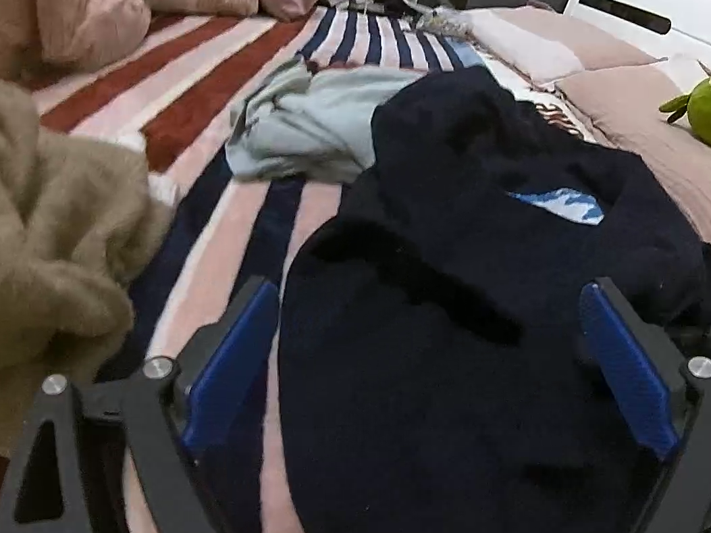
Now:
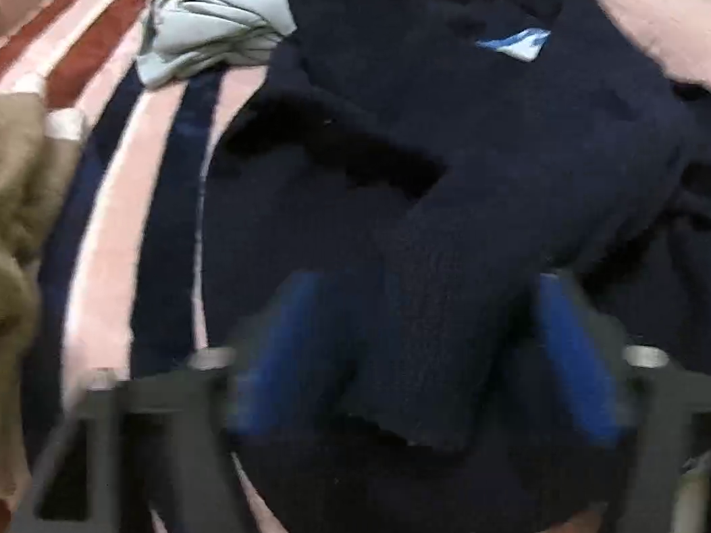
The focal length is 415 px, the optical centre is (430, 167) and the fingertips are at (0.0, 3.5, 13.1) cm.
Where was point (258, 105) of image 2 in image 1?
[340, 224]
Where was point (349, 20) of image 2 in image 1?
[422, 168]
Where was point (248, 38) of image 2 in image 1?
[330, 159]
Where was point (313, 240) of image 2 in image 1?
[374, 340]
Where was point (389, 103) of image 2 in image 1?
[450, 243]
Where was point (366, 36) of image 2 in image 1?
[434, 183]
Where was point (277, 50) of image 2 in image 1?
[360, 181]
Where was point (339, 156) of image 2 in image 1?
[401, 278]
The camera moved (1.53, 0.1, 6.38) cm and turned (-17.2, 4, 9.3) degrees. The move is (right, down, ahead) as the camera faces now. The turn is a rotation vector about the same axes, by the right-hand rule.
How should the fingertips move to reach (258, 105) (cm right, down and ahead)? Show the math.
Same point in image 1: (340, 224)
Lens distortion: too large to triangulate
Depth by eye ≈ 21.9 cm
Right of the camera ≈ -9.8 cm
Down from the camera ≈ -3.5 cm
Offset = (right, down, depth) − fingertips = (-9.8, -3.5, 21.9) − (0.0, 3.5, 13.1) = (-9.8, -7.0, 8.8) cm
If I closed now, would that point be between the fingertips? no
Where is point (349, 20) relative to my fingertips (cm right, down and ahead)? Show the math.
Same point in image 1: (422, 168)
Lens distortion: too large to triangulate
Depth by eye ≈ 25.9 cm
Right of the camera ≈ -5.4 cm
Down from the camera ≈ -9.7 cm
Offset = (right, down, depth) − fingertips = (-5.4, -9.7, 25.9) − (0.0, 3.5, 13.1) = (-5.4, -13.2, 12.8) cm
If I closed now, would that point be between the fingertips? no
